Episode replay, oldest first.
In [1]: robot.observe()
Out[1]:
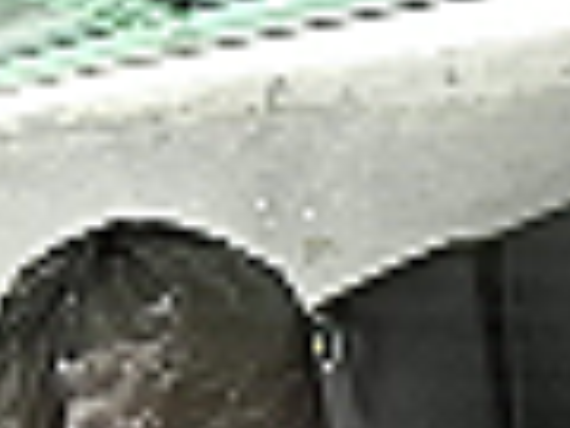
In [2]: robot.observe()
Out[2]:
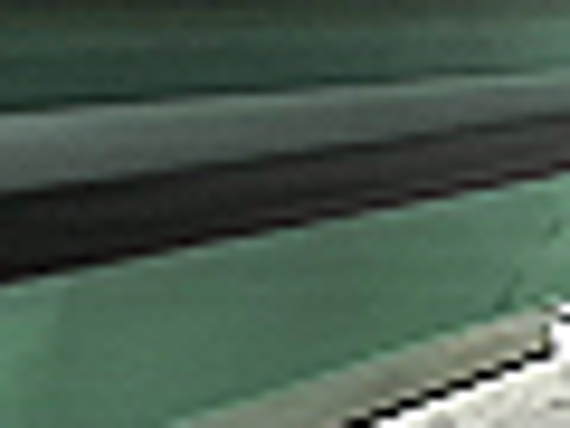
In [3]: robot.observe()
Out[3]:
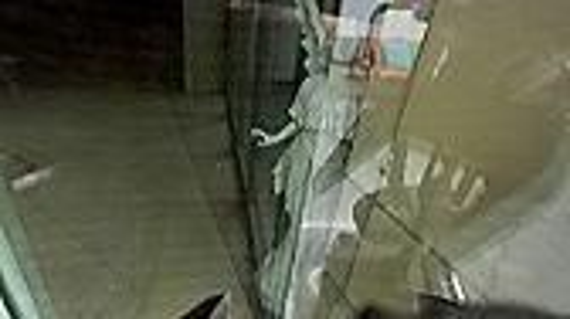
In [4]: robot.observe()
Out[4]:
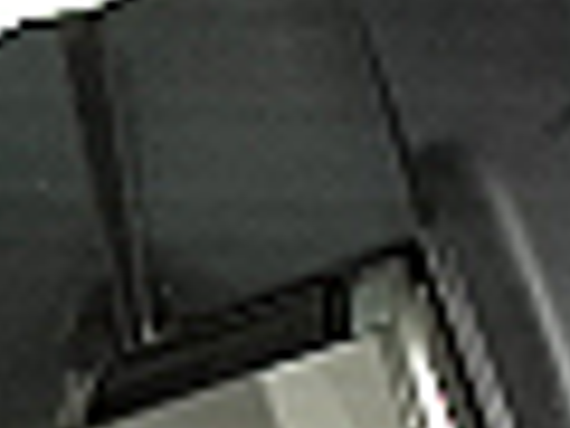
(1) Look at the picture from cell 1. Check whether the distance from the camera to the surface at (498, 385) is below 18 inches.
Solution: No.
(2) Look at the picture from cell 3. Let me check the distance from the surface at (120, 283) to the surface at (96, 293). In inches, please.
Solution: I get 3.5 inches.
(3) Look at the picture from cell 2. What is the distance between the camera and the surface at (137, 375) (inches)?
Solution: Somewhere near 5.7 inches.
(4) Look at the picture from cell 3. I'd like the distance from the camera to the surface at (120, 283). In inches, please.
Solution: It's roughly 51.0 inches from the lens.
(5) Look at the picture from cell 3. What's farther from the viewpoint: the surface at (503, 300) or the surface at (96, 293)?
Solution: The surface at (96, 293), it's more distant.
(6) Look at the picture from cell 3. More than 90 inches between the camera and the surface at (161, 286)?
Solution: No.
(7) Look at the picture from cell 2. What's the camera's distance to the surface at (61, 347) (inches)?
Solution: Looks like 5.4 inches.
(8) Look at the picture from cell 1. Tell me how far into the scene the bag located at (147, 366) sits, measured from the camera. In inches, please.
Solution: About 17.0 inches.
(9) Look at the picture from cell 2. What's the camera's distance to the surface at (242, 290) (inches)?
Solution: Estimated at 5.9 inches.
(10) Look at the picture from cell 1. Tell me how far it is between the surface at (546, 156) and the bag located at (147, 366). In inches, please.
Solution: About 26.4 inches apart.
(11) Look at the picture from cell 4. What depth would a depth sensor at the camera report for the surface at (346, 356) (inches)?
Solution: 12.7 inches or so.
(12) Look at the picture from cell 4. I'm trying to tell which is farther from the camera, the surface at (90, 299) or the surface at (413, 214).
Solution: It would be the surface at (90, 299).
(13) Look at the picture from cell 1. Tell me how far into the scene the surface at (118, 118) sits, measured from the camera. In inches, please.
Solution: Roughly 67.9 inches from the viewpoint.
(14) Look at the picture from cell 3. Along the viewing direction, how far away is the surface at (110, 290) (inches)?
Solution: Somewhere near 50.2 inches.
